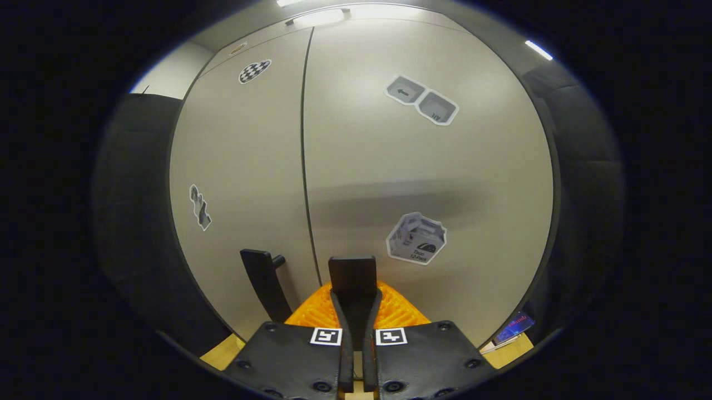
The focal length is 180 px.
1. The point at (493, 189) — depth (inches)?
Depth: 4.7 in.
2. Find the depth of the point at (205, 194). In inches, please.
The camera is 6.1 in from the point at (205, 194).
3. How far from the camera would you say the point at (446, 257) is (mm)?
131 mm, roughly.
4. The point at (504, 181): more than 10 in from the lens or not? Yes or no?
no
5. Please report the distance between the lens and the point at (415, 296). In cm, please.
Depth: 14.0 cm.
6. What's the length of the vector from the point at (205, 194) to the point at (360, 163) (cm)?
My estimate is 18.5 cm.
